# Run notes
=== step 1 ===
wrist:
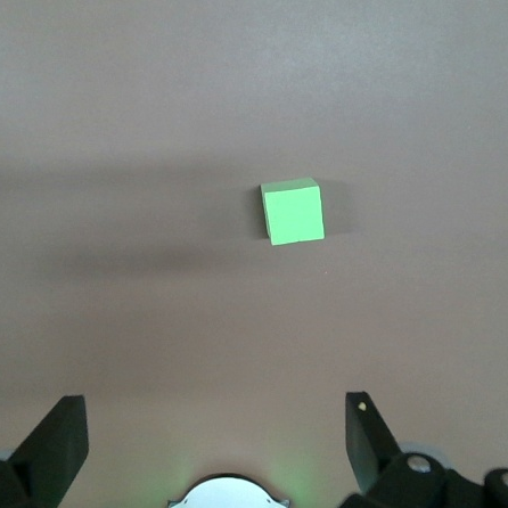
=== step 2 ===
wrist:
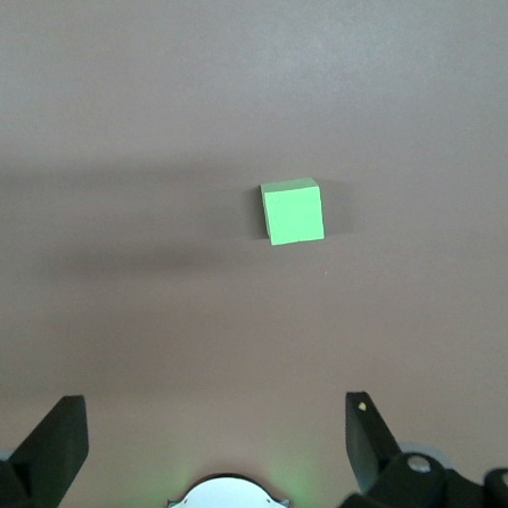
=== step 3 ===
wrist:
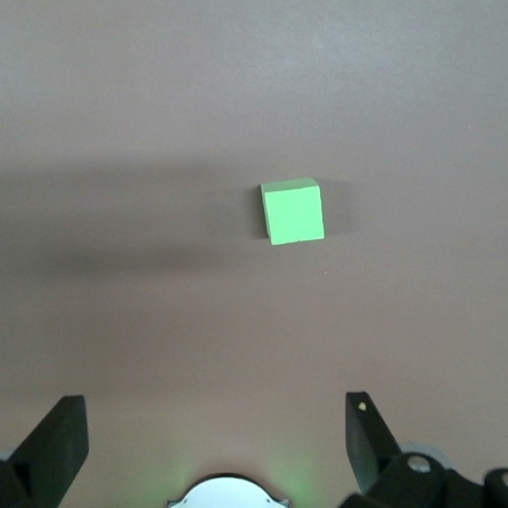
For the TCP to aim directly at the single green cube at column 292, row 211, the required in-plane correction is 6.3 cm to the right and 5.2 cm up.
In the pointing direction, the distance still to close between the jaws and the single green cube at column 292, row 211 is 32.2 cm.
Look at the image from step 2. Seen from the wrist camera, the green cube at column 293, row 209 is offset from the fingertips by 6.4 cm to the right.
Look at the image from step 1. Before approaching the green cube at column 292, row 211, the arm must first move 6.3 cm to the right and 5.2 cm up.
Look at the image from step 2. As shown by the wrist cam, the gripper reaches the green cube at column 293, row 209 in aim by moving up.
